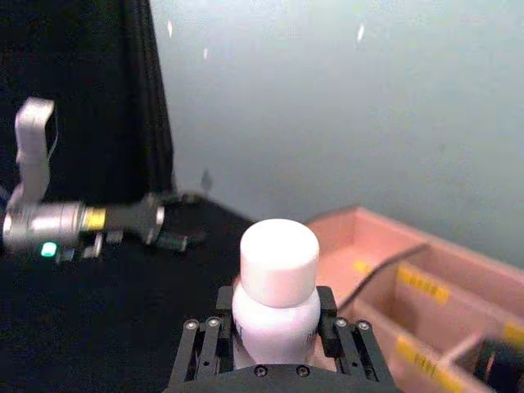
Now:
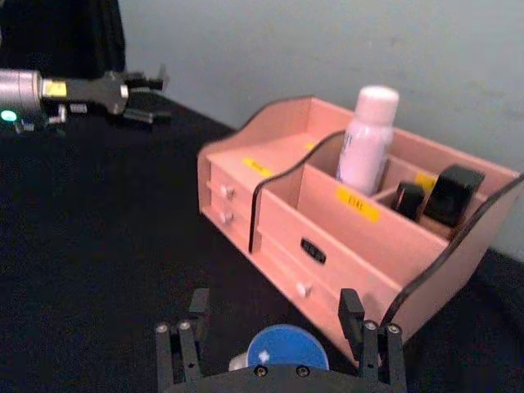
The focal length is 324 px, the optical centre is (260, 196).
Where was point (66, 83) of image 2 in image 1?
[106, 211]
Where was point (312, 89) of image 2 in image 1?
[356, 195]
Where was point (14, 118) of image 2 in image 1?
[52, 252]
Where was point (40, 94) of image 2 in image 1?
[79, 226]
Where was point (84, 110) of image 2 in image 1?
[120, 238]
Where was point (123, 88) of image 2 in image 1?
[159, 212]
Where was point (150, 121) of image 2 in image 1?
[182, 249]
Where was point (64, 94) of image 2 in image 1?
[102, 224]
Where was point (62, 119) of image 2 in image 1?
[97, 252]
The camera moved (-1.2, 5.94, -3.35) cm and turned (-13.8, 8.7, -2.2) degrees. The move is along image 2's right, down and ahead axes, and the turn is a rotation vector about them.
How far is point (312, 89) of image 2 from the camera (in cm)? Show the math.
Same point in image 1: (356, 195)
Lens distortion: small
Corrected for the turn = (356, 195) rotated by (13.8, -8.7, 2.2) degrees = (308, 119)
Shift in y = 119 - 89 = 30 px
Pixels from centre = 119 - 196 = -77 px
Depth = (focal length * move down - pixels from centre * move ahead) / shift = (324 * 5.94 - (-77) * (-3.35)) / 30 = (1924.56 - 257.95) / 30 = 1666.61 / 30 = 55.6 cm
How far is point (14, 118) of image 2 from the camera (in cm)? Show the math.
Same point in image 1: (52, 252)
Lens distortion: small
Corrected for the turn = (52, 252) rotated by (13.8, -8.7, 2.2) degrees = (-24, 165)
Shift in y = 165 - 118 = 47 px
Pixels from centre = 165 - 196 = -31 px
Depth = (focal length * move down - pixels from centre * move ahead) / shift = (324 * 5.94 - (-31) * (-3.35)) / 47 = (1924.56 - 103.85) / 47 = 1820.71 / 47 = 38.7 cm
